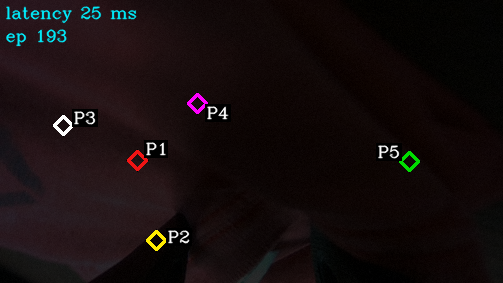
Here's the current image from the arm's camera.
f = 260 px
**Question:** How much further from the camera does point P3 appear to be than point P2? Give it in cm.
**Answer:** 3.3

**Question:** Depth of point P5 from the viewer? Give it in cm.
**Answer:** 7.0

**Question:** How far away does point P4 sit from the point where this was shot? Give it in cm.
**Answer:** 8.0

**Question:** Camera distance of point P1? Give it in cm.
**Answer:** 10.1

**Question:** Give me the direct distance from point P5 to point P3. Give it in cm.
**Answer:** 12.8

